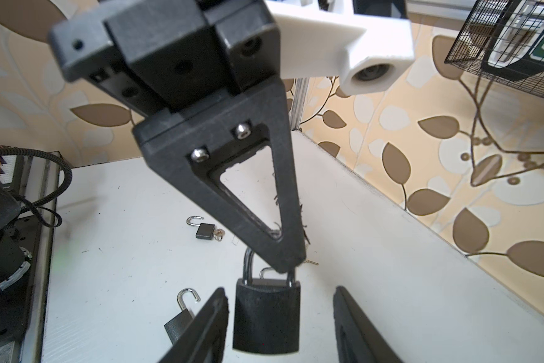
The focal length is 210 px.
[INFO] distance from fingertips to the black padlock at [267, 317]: 0.01 m
